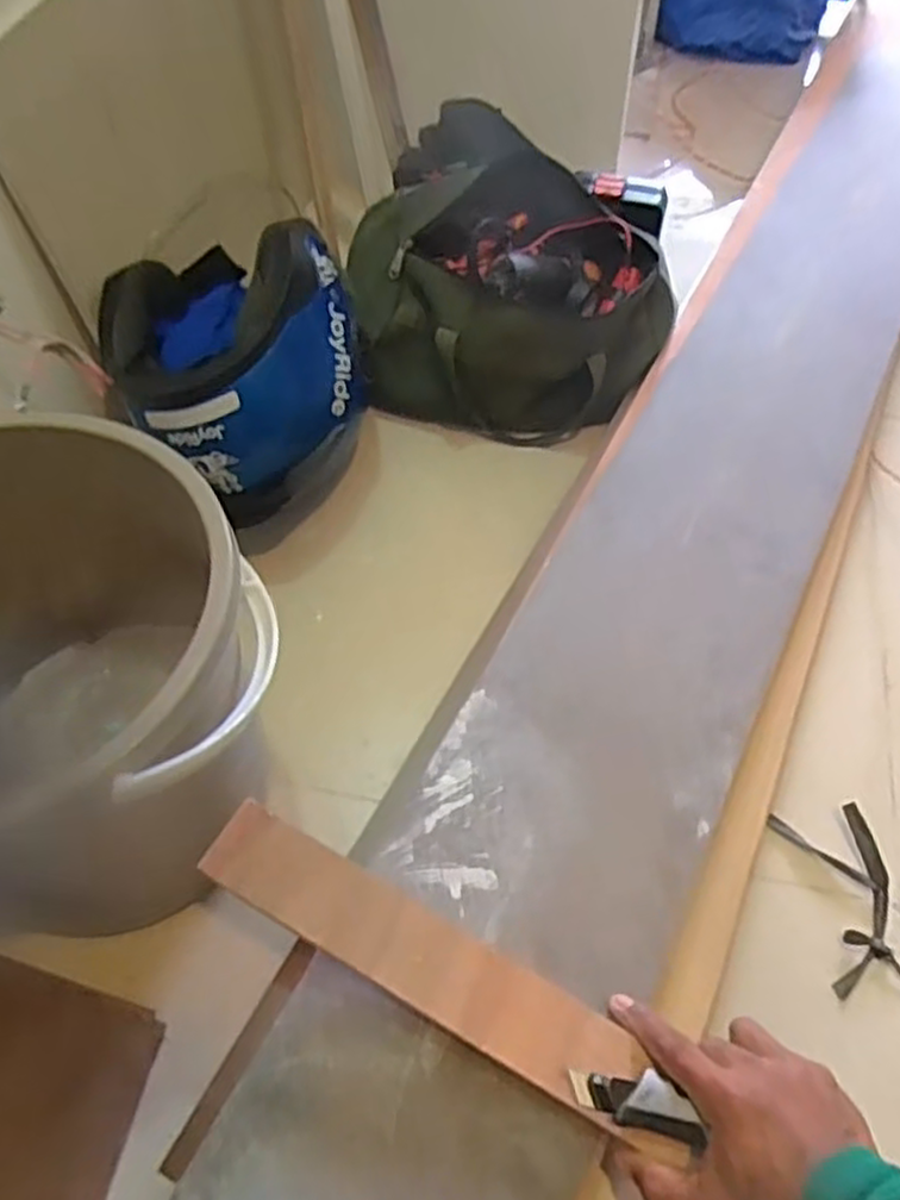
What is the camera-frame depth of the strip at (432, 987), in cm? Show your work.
Edges: (208, 850), (685, 1155)
Actual size across the view ≈ 36.8 cm
Apparent size = √((685 − 208)² + (1155 − 850)²) = 566 px
Focal length ≈ 840 px
Depth = focal length × actual size ÷ apparent size = 840 × 36.8 ÷ 566 = 54.6 cm
